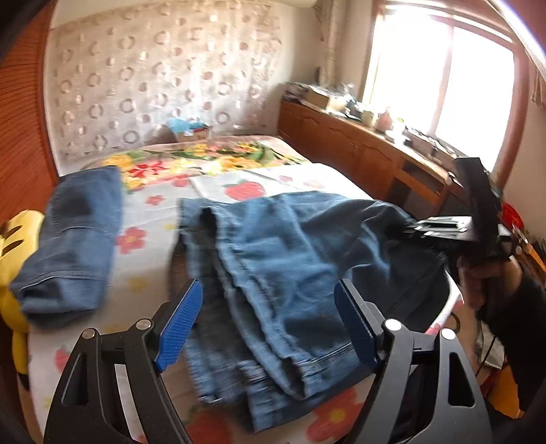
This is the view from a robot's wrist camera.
**What distance is pixel 279,160 from the camera at? Tell me briefly.**
It's about 1.28 metres away.

**What distance is pixel 376,125 from the camera at? Tell me briefly.**
It's about 1.49 metres away.

**What distance is pixel 203,148 from the camera at? Tell me briefly.**
It's about 1.29 metres away.

**What distance is pixel 164,89 from the camera at? Tell me briefly.**
It's about 1.47 metres away.

**What distance is pixel 268,73 from the camera at? Tell me briefly.**
It's about 1.80 metres away.

**What distance is pixel 271,51 from the camera at? Tell me briefly.**
It's about 1.63 metres away.

**distance camera pixel 312,103
Tell me briefly.**
Estimated at 1.78 metres.

